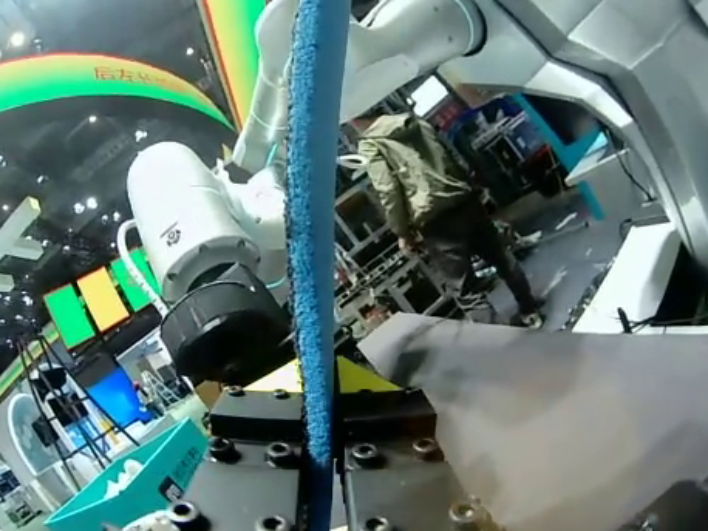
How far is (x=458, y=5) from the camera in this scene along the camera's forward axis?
0.337 metres

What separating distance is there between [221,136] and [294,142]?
21.804ft

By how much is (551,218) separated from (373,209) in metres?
1.850

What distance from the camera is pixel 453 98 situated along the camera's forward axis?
576.9cm

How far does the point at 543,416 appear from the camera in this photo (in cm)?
24.9

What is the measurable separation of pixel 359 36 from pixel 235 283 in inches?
12.21

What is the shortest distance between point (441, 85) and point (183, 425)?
22.868 feet

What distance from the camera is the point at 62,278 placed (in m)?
5.198

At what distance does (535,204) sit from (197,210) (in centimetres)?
425.3

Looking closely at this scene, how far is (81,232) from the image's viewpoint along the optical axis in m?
5.042

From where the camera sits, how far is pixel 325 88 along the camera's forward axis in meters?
0.054

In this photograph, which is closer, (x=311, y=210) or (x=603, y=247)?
(x=311, y=210)

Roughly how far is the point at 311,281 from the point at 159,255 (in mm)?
222

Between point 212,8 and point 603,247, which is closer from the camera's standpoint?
point 603,247

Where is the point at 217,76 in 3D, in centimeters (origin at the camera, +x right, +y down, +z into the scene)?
(-234.4, -323.6, 459.6)

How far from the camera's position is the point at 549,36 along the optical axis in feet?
0.939

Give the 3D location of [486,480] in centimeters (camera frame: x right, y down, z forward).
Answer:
(11.8, 19.3, 22.7)

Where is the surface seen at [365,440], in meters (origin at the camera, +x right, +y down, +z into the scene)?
(0.003, 0.045, 0.075)

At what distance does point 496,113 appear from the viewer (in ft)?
16.008

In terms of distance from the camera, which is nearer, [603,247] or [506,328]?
[506,328]

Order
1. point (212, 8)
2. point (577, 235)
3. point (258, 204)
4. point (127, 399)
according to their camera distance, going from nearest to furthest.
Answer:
1. point (258, 204)
2. point (577, 235)
3. point (212, 8)
4. point (127, 399)

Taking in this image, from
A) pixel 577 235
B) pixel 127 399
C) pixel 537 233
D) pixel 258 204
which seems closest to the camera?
pixel 258 204

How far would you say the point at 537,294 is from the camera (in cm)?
192.0
